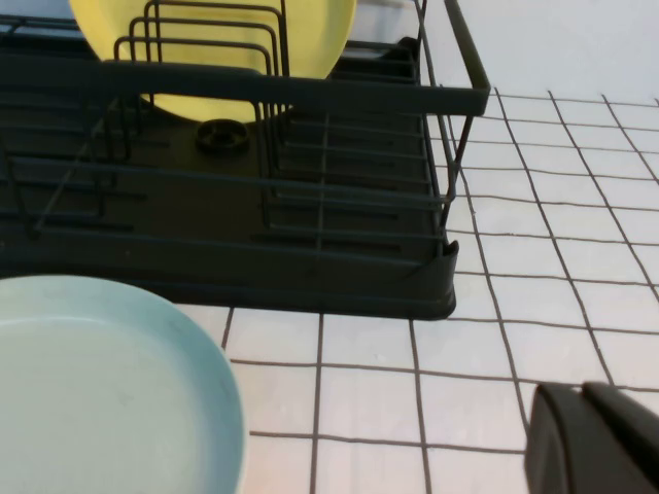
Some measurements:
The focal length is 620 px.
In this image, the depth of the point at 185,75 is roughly 0.279 m.
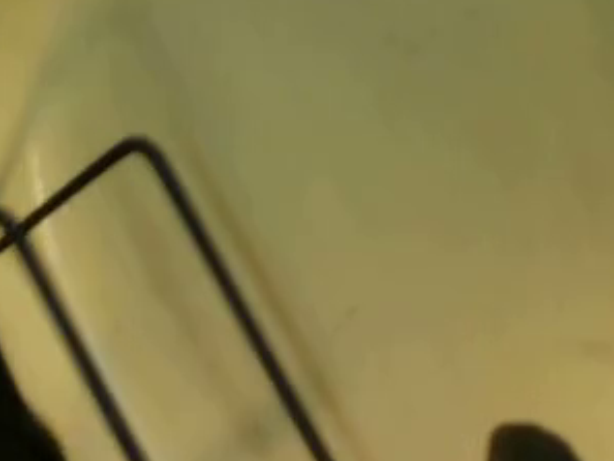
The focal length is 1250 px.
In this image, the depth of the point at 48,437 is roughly 0.307 m.
